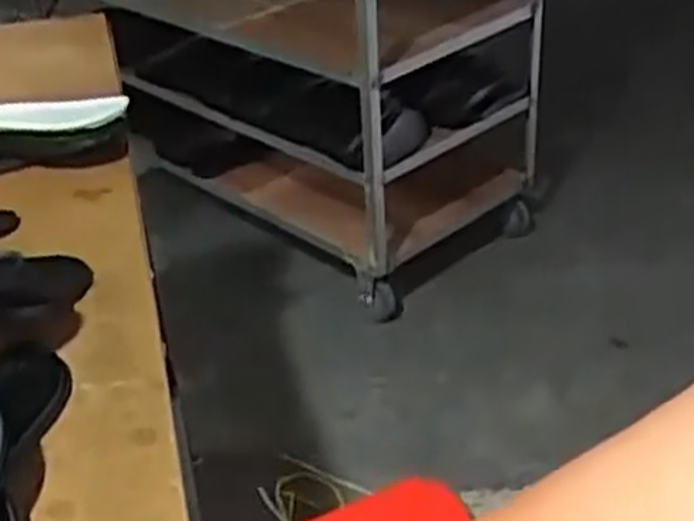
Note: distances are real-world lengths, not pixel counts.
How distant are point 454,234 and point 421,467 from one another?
56.8cm

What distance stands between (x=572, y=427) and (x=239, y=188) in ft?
3.223

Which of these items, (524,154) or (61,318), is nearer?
(61,318)

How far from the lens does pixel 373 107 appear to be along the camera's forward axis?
188.9cm

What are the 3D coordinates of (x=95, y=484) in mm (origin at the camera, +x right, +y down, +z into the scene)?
(-239, 214, 907)

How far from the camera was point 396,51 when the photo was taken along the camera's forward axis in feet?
5.983

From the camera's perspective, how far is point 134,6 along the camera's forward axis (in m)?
2.217

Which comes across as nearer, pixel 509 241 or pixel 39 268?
pixel 39 268

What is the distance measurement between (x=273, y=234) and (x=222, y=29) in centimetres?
52.0

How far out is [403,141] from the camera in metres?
2.016

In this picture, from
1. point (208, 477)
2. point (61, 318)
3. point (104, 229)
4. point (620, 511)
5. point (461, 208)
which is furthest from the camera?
point (461, 208)

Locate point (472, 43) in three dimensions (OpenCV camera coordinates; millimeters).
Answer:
(260, -448, 1998)

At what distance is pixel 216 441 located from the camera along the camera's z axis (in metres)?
2.023

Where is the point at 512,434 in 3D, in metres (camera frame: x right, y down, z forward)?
(0.360, 0.379, 2.095)

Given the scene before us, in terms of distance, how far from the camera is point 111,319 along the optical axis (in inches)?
43.28

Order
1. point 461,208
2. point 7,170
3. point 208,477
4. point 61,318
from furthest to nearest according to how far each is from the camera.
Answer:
point 461,208 > point 208,477 > point 7,170 > point 61,318

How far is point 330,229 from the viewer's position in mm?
2289

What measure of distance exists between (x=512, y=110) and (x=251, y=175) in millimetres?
655

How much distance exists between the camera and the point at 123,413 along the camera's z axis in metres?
0.973

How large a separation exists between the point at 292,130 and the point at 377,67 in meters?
0.381

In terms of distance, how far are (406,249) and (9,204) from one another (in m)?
1.050

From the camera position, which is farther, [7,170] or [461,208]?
[461,208]

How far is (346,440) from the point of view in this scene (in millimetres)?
2003
